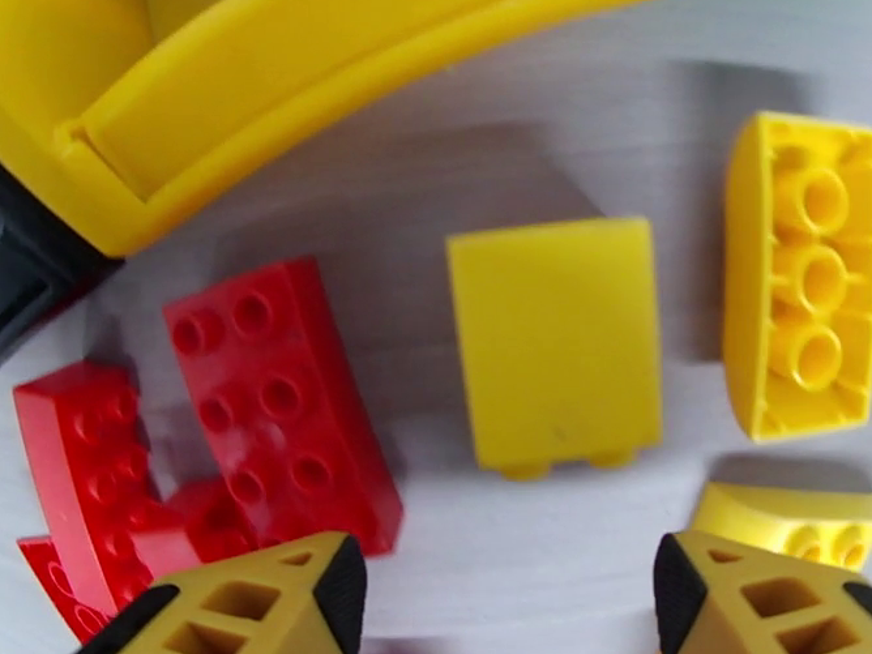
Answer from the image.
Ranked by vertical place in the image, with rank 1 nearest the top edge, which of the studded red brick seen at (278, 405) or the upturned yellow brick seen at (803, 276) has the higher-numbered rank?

the studded red brick

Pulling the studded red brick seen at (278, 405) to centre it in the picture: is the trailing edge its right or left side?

left

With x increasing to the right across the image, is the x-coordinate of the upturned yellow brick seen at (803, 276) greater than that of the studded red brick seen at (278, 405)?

yes

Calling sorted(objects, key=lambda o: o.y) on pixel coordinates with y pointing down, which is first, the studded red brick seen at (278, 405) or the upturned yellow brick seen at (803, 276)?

the upturned yellow brick

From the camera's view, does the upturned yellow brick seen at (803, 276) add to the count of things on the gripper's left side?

no

